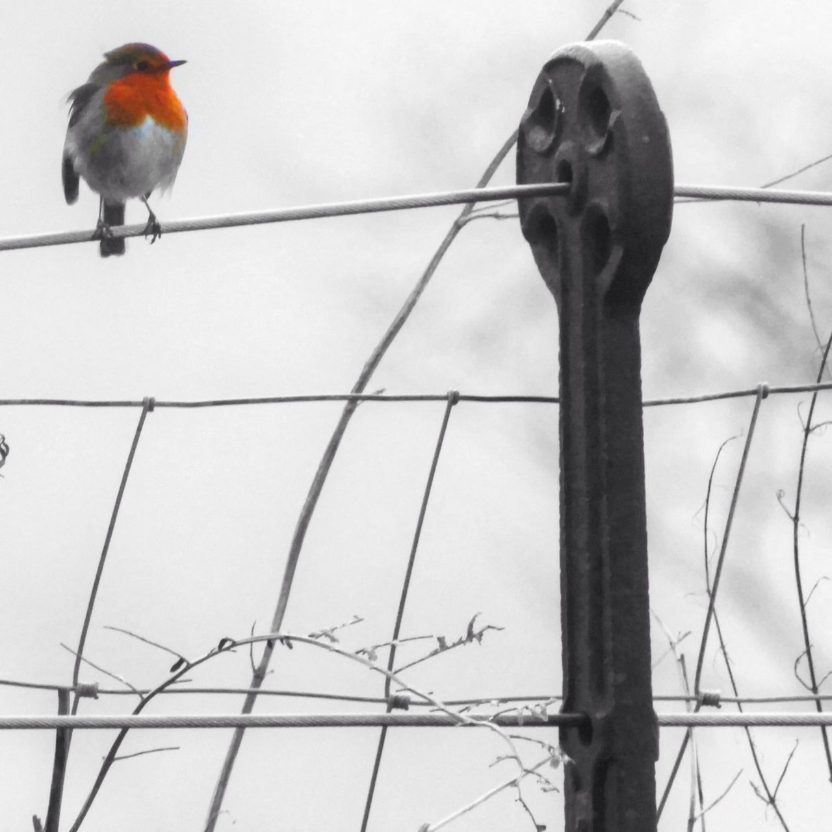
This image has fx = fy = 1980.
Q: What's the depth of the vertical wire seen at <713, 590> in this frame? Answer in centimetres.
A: 93.4 centimetres
